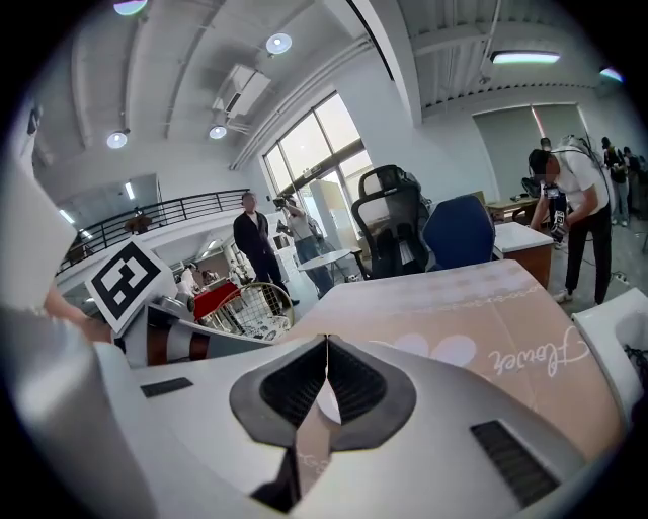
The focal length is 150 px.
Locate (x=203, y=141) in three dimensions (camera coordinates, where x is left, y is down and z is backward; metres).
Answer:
(4.506, -4.277, -3.782)

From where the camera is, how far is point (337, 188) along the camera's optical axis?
3.560 m

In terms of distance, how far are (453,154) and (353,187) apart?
2.485 m

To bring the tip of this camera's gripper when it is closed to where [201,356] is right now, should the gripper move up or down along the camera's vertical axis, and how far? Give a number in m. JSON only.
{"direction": "down", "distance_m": 0.022}

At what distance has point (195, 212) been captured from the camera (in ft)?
12.853

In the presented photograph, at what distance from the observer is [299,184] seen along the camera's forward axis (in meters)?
4.559

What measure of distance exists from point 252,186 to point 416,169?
17.664ft

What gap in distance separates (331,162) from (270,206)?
99.63 inches

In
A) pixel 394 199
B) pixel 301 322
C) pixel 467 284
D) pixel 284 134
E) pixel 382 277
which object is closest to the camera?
pixel 467 284

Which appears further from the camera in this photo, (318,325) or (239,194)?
(239,194)

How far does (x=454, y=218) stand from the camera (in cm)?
72.3

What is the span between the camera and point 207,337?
0.290 feet

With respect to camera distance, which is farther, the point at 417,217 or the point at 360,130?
the point at 360,130

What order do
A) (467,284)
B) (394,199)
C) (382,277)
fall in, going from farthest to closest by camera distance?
(382,277) > (394,199) > (467,284)

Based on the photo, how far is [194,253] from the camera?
5.440 meters

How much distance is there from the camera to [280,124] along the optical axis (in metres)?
3.731

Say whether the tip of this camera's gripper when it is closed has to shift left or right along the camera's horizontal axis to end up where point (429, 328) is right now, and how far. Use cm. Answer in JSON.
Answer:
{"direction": "right", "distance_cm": 20.1}

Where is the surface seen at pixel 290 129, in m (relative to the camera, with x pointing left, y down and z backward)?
(1.199, -4.198, -3.984)

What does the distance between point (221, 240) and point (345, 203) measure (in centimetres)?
542.3

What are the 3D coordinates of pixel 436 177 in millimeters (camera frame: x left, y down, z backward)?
(-2262, -1679, -2533)

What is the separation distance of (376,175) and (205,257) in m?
7.663

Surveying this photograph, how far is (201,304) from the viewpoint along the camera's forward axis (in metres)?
1.380

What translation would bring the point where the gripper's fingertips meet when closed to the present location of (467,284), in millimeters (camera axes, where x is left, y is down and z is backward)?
(-351, 9, -189)

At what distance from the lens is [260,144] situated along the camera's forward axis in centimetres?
433.7

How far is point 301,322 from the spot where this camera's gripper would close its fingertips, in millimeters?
373

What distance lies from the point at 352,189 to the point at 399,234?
3.367m

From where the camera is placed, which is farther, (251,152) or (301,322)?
(251,152)
